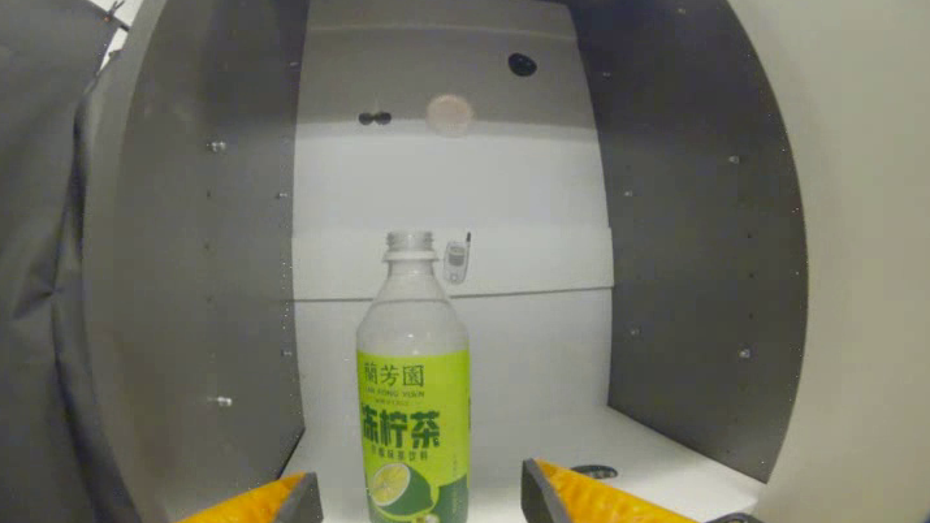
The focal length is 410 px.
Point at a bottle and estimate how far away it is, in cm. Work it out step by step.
Location: (412, 335)
Endpoints: (359, 394), (470, 390)
Apparent size = sqrt((470 - 359)**2 + (394 - 390)**2) = 111 px
Actual size ~ 6.0 cm
Depth = focal length * actual size / apparent size = 410 * 6.0 / 111 = 22.2 cm
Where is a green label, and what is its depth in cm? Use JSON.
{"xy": [412, 387], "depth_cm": 20.3}
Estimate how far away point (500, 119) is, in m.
0.471
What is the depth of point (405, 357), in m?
0.206
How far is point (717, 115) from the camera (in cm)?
25.1
